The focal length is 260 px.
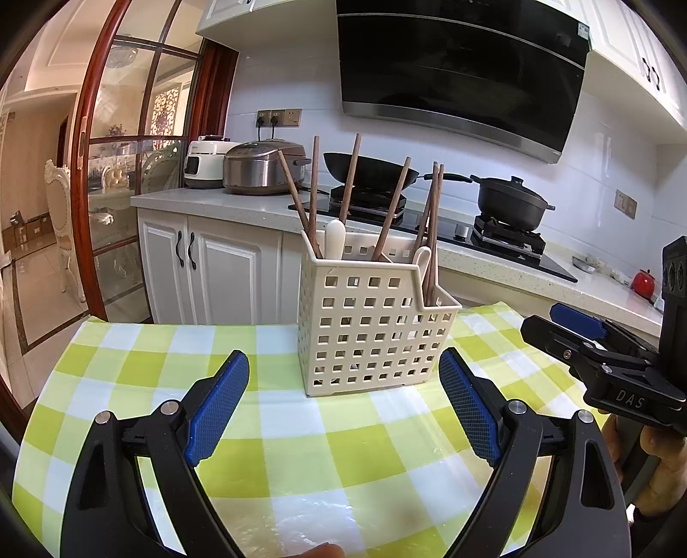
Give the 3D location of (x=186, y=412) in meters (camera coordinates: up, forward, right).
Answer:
(-0.044, 0.070, -0.054)

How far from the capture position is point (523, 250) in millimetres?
631

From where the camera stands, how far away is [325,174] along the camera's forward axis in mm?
1118

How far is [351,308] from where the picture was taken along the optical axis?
207mm

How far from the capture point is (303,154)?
0.958 meters

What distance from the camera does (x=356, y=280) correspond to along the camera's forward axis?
0.647ft

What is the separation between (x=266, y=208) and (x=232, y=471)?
0.606m

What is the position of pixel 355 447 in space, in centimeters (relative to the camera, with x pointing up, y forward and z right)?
(-14.2, 19.7, 0.9)

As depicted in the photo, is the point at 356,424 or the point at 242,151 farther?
the point at 242,151

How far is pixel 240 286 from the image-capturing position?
75.0 centimetres

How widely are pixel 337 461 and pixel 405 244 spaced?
0.224m

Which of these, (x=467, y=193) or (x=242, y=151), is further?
(x=467, y=193)

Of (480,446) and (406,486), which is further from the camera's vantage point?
(406,486)

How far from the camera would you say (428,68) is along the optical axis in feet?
2.160

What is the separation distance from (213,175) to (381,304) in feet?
3.508

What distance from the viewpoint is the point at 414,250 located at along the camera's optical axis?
0.921 feet

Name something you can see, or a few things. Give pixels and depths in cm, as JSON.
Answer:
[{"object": "checked table", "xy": [275, 434], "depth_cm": 19.8}, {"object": "cream perforated caddy", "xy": [378, 326], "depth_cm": 22.2}]

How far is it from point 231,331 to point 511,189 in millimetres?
731
